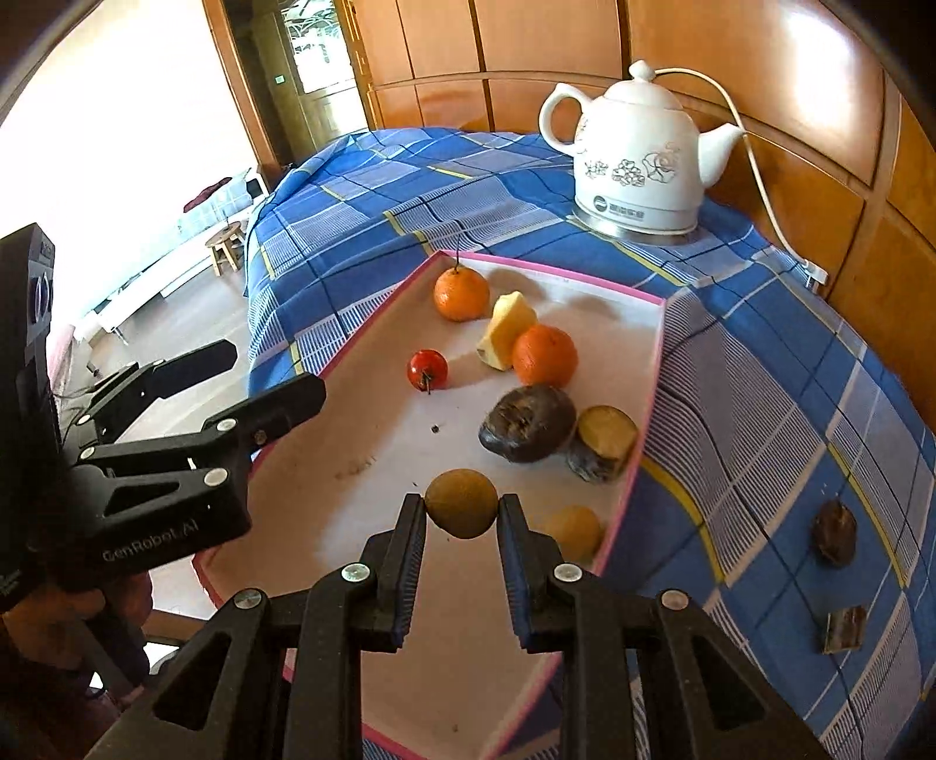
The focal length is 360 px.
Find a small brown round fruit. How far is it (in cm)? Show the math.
Location: (461, 510)
Endpoints: (444, 530), (481, 473)
Apparent size = sqrt((481 - 444)^2 + (530 - 473)^2) = 68 px
Physical size: about 2.2 cm
Depth = focal length * physical size / apparent size = 360 * 2.2 / 68 = 11.6 cm
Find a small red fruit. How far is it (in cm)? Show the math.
Location: (427, 369)
Endpoints: (406, 370), (448, 370)
Apparent size = 448 - 406 = 42 px
Physical size: about 2.6 cm
Depth = focal length * physical size / apparent size = 360 * 2.6 / 42 = 22.3 cm
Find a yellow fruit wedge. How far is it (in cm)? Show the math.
Location: (508, 329)
Endpoints: (486, 364), (525, 297)
Apparent size = sqrt((525 - 486)^2 + (364 - 297)^2) = 78 px
Physical size: about 5.0 cm
Depth = focal length * physical size / apparent size = 360 * 5.0 / 78 = 23.1 cm
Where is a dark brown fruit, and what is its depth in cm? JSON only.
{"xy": [527, 422], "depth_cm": 17.3}
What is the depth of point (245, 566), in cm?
17.6
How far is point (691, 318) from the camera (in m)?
0.23
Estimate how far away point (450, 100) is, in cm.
68.5
